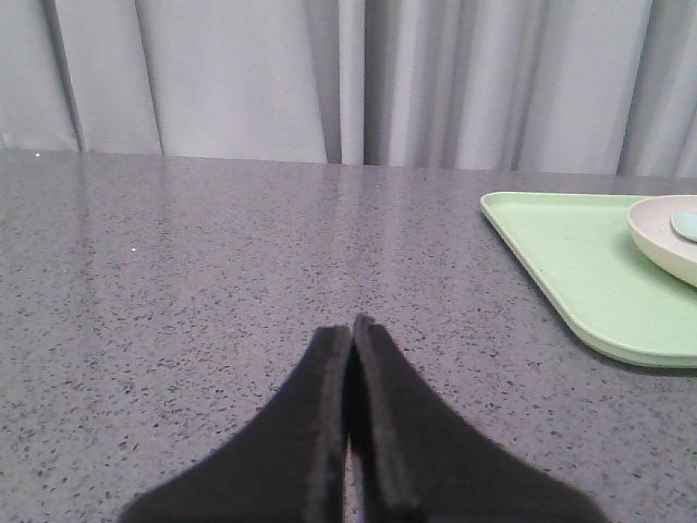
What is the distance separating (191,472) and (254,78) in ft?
1.931

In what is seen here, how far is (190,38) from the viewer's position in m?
0.593

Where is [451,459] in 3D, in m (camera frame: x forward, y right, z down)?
(0.067, 0.013, 0.028)

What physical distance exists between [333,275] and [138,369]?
0.142 meters

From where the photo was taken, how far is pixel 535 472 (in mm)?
65

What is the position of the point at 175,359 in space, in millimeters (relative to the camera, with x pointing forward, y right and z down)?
(265, -86, 60)

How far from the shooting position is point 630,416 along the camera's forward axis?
0.788 feet

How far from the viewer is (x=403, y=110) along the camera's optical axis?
630mm

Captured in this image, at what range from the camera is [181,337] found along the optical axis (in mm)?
284

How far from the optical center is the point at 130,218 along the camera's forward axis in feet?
1.456

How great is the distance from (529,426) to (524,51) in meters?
0.506

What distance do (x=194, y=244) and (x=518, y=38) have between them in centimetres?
43.6

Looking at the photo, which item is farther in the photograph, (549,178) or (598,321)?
(549,178)

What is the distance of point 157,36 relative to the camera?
594 millimetres

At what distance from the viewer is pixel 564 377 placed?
26.4cm

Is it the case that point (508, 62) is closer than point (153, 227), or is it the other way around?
point (153, 227)

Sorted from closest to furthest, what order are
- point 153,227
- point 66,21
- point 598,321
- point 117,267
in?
point 598,321 → point 117,267 → point 153,227 → point 66,21

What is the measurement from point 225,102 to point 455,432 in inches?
23.46

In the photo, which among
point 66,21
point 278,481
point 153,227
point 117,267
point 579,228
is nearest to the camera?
point 278,481

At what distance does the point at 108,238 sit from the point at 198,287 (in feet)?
0.372

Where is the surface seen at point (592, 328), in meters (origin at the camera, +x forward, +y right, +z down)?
(0.305, 0.138, 0.052)

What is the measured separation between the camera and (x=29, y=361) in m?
0.259

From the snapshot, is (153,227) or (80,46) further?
(80,46)
